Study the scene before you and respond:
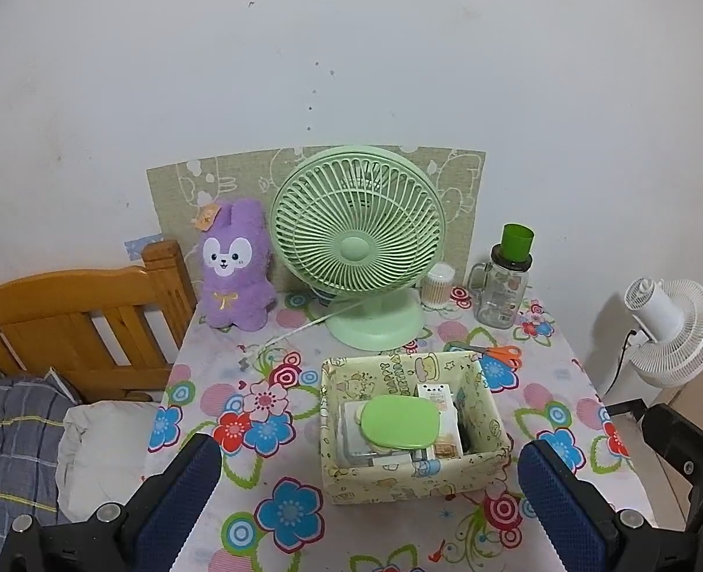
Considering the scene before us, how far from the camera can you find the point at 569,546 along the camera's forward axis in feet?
0.185

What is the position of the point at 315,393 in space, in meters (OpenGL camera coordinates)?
(-0.053, -0.155, -0.502)

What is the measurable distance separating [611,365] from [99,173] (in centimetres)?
147.2

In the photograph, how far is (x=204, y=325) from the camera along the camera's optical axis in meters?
0.631

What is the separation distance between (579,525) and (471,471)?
30.8 cm

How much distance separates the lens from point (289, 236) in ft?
1.444

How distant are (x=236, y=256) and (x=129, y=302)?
0.981 feet

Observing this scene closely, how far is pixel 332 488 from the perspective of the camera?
0.317m

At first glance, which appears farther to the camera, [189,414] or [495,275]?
[495,275]

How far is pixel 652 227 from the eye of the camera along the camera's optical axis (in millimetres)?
657

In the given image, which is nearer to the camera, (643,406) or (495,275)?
(495,275)

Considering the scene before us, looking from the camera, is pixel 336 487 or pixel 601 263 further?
pixel 601 263

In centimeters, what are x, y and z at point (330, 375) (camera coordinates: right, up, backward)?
(-2.6, -10.7, -41.9)

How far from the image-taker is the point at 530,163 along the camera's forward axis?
58.3 cm

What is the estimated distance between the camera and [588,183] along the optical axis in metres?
0.601

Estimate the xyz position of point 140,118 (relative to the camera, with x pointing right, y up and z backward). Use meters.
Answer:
(-0.356, 0.297, -0.484)

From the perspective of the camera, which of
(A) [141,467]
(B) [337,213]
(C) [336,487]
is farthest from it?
(A) [141,467]

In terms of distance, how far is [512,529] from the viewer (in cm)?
31.7

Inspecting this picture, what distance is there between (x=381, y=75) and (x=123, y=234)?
1.798ft

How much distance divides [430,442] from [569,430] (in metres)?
0.245

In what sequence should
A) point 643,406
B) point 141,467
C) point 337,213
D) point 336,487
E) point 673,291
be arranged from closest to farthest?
1. point 336,487
2. point 337,213
3. point 141,467
4. point 673,291
5. point 643,406

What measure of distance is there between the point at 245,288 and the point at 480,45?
0.564 m

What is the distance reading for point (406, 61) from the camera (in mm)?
479
